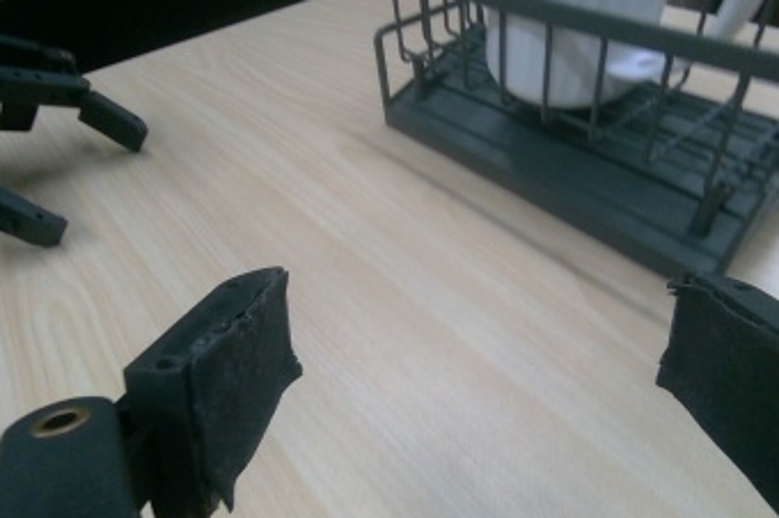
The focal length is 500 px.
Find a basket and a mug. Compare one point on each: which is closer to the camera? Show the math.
Basket: pixel (663, 168), depth ≈ 24.1 cm
Mug: pixel (624, 69), depth ≈ 21.8 cm
Depths: 21.8 < 24.1
Closer: mug
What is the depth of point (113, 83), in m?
0.42
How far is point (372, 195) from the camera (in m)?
0.28
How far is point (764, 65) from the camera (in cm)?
15.9
